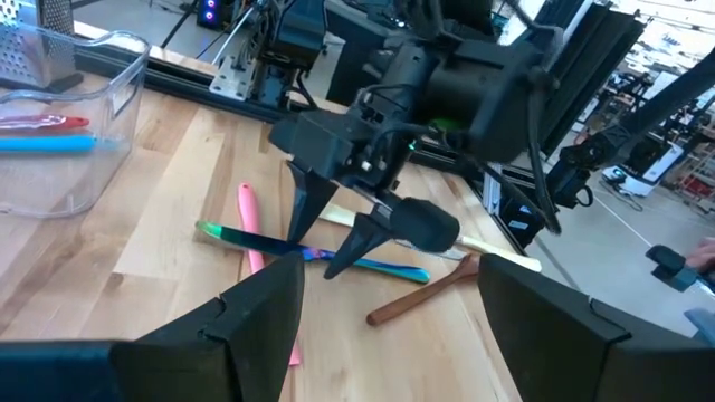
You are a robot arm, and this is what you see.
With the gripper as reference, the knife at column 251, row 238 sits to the left.
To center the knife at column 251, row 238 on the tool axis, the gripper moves 106 mm to the left and 80 mm down.
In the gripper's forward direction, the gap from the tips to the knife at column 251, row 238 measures 190 mm.
